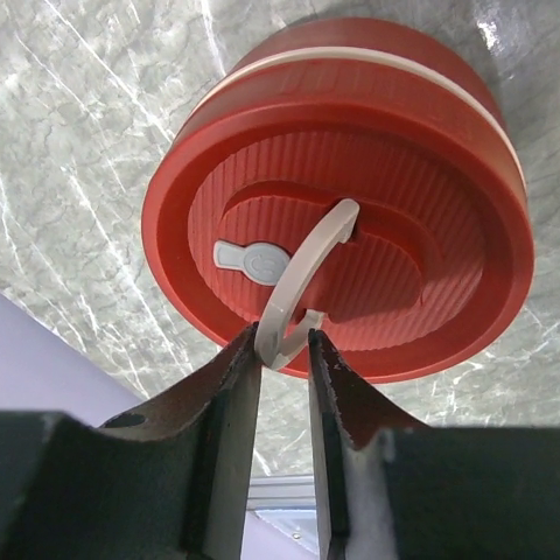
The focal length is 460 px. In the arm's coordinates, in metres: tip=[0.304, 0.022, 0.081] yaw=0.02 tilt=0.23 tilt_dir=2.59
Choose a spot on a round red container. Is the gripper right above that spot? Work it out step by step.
Round red container: pixel (355, 107)
Going straight down, the gripper lands at: (284, 337)
Offset right in the image ≈ 0.017 m
Offset up in the image ≈ 0.076 m
Image right, in the arm's axes = (cos(yaw), sin(yaw)) = (cos(0.02), sin(0.02)) = (1.000, 0.020)
Image up, in the arm's axes = (-sin(yaw), cos(yaw)) = (-0.020, 1.000)
Move = offset right * image right + offset up * image up = 0.017 * (1.000, 0.020) + 0.076 * (-0.020, 1.000) = (0.015, 0.076) m
New position = tip + move = (0.304, 0.022) + (0.015, 0.076) = (0.319, 0.098) m
Length of the move = sqrt(0.015^2 + 0.076^2) = 0.077 m
Lined up (within 0.02 m)? 0.077 >= 0.02, so no
